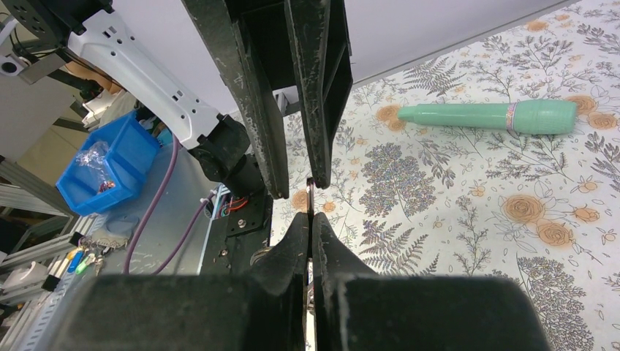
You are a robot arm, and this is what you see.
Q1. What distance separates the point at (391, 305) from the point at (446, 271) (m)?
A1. 0.36 m.

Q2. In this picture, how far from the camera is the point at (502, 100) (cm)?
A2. 48 cm.

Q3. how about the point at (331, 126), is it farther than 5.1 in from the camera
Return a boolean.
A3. True

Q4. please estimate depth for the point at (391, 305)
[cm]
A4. 3 cm.

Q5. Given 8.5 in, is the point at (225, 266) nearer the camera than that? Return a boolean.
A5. False

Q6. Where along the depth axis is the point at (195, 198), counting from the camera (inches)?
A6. 25 in.

